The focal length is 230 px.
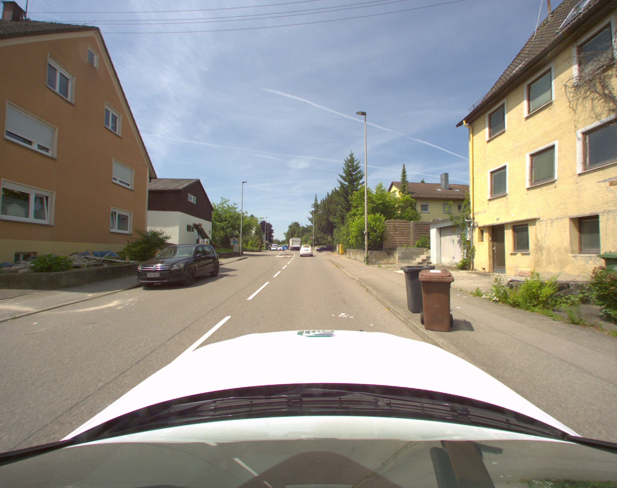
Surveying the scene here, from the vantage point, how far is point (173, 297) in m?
6.89

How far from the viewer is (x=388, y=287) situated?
7077 millimetres

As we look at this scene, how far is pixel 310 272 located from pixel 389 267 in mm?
4469

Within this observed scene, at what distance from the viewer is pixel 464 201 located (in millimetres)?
10573

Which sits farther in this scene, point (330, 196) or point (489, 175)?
point (330, 196)

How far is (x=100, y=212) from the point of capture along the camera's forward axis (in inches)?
488

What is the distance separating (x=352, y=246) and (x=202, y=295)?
55.0 feet

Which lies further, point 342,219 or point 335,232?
point 335,232

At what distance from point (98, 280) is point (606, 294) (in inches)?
545

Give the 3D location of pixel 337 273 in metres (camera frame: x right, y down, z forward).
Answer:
(1.24, 1.54, 11.70)

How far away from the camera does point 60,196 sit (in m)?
10.2

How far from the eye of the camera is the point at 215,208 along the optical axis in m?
32.1

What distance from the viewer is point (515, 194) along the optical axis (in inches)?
333

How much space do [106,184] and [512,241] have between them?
19.5m

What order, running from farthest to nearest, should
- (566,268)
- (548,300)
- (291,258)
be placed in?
1. (291,258)
2. (566,268)
3. (548,300)

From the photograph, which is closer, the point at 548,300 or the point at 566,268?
the point at 548,300

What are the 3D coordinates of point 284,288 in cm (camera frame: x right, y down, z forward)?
(-97, 156, 794)

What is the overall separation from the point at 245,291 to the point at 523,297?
23.4 ft

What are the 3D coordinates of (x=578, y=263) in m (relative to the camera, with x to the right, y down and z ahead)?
(7.33, 0.58, 6.38)

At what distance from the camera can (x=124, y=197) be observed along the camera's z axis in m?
14.2

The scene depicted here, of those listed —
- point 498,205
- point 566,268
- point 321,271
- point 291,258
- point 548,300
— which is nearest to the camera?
point 548,300

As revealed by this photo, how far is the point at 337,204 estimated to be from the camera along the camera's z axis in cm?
3297

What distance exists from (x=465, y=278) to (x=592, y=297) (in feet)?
13.6
